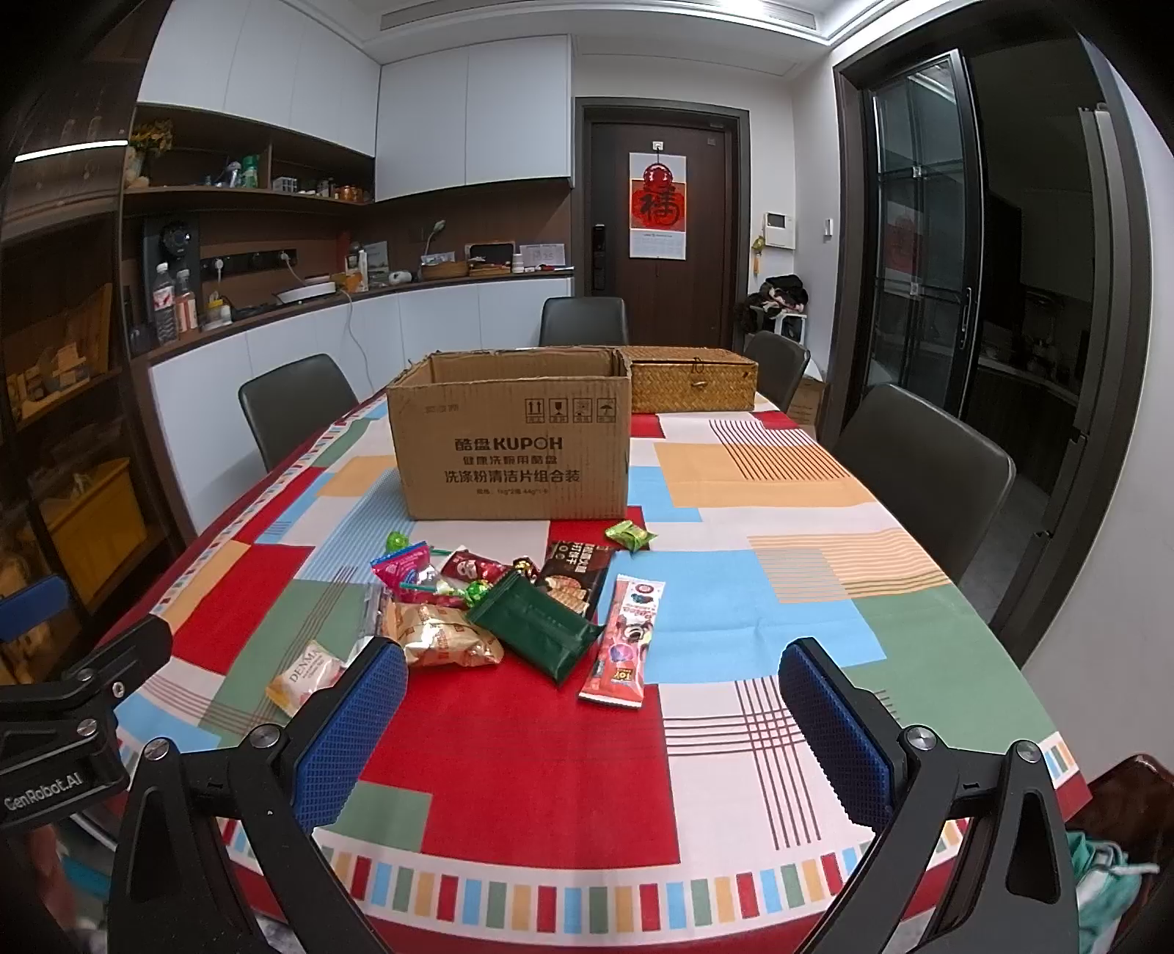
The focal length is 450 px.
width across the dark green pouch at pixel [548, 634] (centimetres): 4.5
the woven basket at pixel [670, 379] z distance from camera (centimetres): 73.4
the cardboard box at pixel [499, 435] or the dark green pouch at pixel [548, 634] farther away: cardboard box
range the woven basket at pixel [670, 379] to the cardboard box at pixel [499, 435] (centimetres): 42.3
